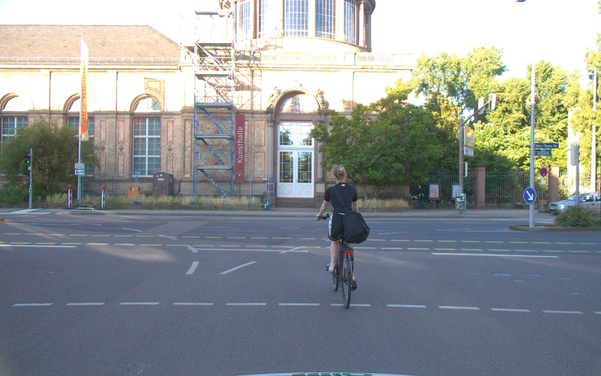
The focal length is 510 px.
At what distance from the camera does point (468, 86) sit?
6500 centimetres

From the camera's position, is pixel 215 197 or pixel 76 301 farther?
pixel 215 197

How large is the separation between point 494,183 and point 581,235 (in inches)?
886

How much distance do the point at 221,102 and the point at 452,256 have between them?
85.3 ft

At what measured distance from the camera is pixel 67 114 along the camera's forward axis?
1466 inches

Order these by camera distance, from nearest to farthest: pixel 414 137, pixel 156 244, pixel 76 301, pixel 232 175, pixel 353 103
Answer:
pixel 76 301
pixel 156 244
pixel 414 137
pixel 232 175
pixel 353 103

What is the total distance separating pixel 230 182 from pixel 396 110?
1256cm

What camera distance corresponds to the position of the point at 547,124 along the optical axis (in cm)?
6667

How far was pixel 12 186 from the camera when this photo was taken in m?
31.8

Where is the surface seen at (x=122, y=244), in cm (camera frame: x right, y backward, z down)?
(-484, -1337, 150)

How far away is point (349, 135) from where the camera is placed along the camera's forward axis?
32645 millimetres

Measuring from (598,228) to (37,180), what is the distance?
31125 millimetres

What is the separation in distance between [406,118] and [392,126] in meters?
5.02

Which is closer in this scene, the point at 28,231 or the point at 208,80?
the point at 28,231

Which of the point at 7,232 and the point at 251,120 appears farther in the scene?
the point at 251,120

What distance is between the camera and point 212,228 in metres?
18.5

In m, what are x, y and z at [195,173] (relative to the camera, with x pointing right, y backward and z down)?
(-7.85, -36.00, -0.77)

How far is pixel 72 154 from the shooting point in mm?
32834

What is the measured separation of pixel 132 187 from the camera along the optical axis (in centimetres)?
3617

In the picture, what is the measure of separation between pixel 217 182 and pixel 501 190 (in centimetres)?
2168

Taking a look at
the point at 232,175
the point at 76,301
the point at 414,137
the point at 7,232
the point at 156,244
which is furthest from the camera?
the point at 232,175

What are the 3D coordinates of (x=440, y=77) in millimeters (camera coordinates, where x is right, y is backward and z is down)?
(19299, -72333, -14611)

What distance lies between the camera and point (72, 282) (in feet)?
26.9
